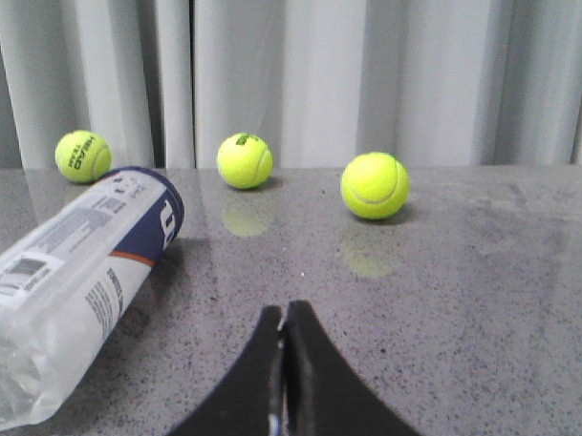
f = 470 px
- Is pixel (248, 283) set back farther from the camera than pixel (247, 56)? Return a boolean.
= False
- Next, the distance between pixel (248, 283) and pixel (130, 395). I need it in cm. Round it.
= 13
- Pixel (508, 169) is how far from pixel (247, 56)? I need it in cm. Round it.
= 39
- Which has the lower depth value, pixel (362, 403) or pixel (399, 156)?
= pixel (362, 403)
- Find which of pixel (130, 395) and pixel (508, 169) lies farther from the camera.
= pixel (508, 169)
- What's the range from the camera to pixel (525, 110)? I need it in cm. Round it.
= 66
